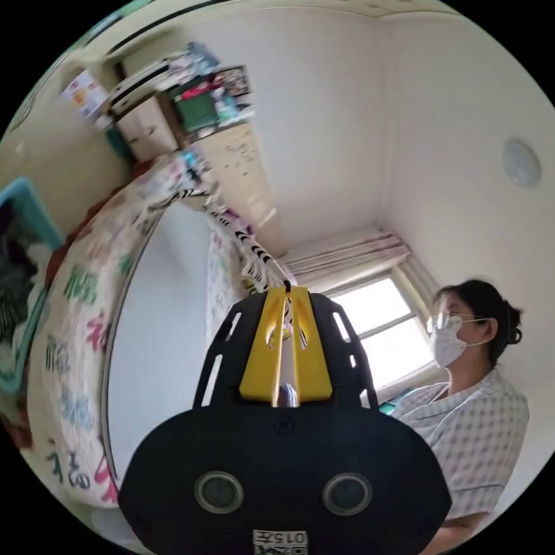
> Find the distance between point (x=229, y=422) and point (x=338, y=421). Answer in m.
0.035 metres
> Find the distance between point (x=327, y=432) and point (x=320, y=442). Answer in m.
0.004 metres
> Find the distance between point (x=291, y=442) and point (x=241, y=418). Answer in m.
0.017 metres
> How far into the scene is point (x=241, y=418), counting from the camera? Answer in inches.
1.8 inches
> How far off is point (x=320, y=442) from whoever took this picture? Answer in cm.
3.8 centimetres
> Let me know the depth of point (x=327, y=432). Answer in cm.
4.0 centimetres
